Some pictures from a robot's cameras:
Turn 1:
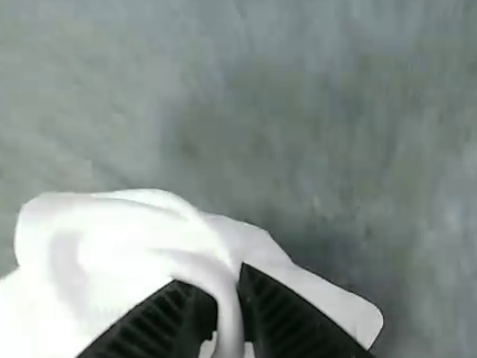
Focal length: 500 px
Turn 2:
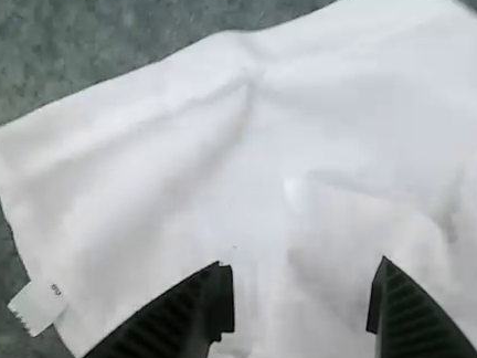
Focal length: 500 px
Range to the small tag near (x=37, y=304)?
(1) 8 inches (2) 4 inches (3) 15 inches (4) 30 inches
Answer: 1
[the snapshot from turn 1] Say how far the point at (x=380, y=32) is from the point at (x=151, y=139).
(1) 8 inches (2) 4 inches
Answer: 2
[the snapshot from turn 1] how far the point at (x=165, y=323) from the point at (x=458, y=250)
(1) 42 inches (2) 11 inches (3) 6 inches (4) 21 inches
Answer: 3
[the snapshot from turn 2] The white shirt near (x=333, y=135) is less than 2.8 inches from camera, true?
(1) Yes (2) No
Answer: 2
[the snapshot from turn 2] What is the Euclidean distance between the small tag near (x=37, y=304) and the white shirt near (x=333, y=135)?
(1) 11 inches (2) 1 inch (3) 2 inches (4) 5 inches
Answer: 4
